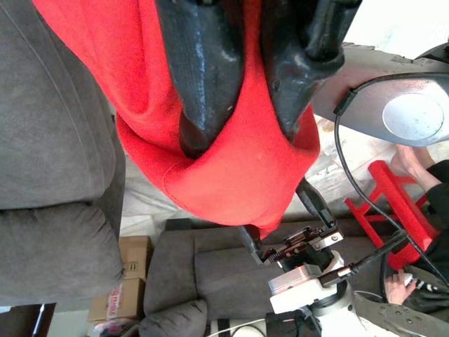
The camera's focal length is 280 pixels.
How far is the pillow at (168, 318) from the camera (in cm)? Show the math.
True size ≈ 24.5 cm
Edges: (145, 318), (206, 318)
Apparent size = 206 − 145 = 61 px
Distance from the camera = focal length × true size ÷ apparent size = 280 × 24.5 ÷ 61 = 112.5 cm
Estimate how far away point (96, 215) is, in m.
0.658
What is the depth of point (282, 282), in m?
0.244
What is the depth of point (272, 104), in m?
0.061
